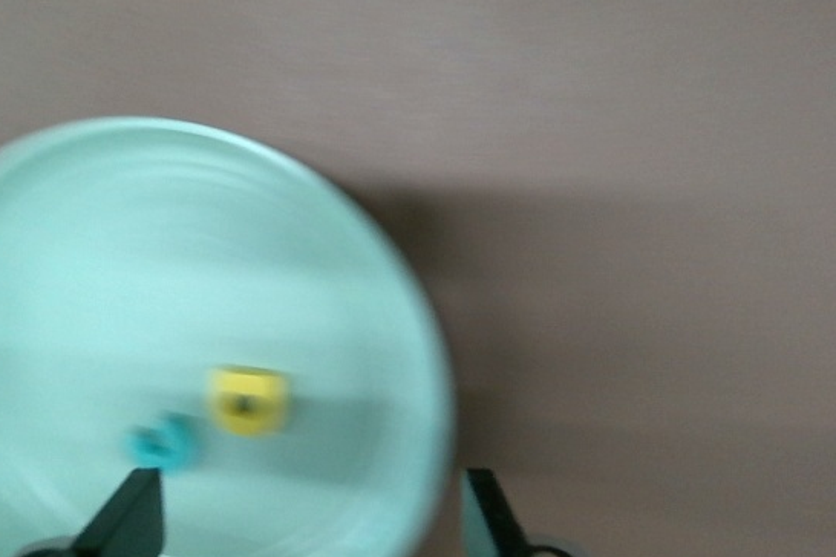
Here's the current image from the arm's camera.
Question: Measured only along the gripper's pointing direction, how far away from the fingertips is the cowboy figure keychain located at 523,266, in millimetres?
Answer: I don't see the cowboy figure keychain anywhere in the frame.

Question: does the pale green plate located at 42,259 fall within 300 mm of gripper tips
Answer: yes

